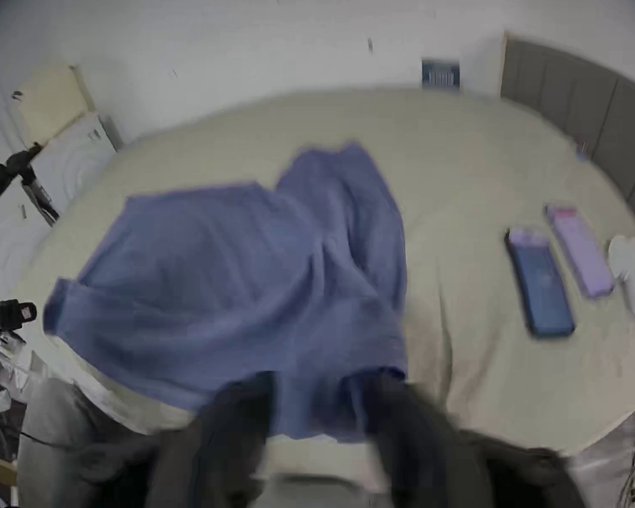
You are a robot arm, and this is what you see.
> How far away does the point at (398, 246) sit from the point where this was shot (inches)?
The point at (398, 246) sits about 10.6 inches away.
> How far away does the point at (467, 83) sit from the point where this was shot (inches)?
The point at (467, 83) sits about 31.0 inches away.
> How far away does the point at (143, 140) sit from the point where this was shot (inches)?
The point at (143, 140) sits about 41.2 inches away.
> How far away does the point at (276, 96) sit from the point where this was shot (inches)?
The point at (276, 96) sits about 38.9 inches away.
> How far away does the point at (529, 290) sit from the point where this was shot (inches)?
The point at (529, 290) sits about 7.9 inches away.
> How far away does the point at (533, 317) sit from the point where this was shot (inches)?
The point at (533, 317) sits about 7.1 inches away.
